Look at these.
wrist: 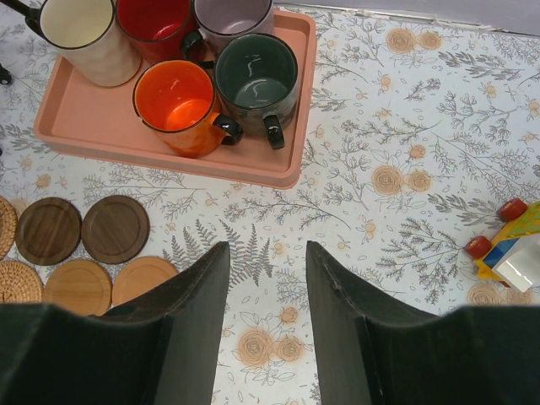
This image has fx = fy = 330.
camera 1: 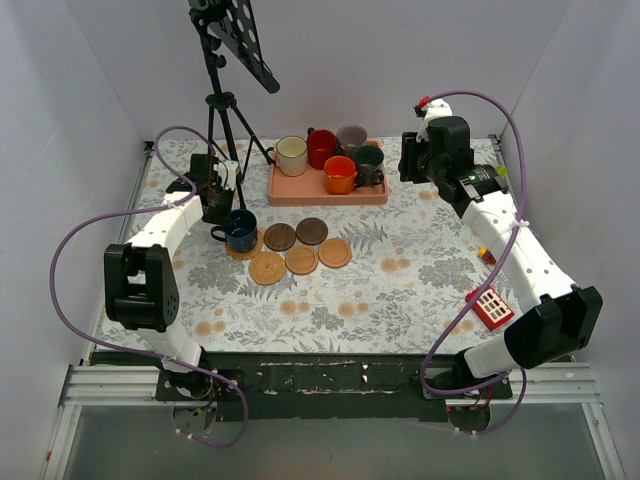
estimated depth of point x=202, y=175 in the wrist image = 44 cm
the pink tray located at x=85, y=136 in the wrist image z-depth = 44 cm
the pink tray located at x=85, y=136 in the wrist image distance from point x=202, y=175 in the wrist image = 17 cm
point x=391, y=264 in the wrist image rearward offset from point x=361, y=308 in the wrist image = 33 cm
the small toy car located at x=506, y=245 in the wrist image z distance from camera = 35 cm
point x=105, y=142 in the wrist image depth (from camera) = 44 cm
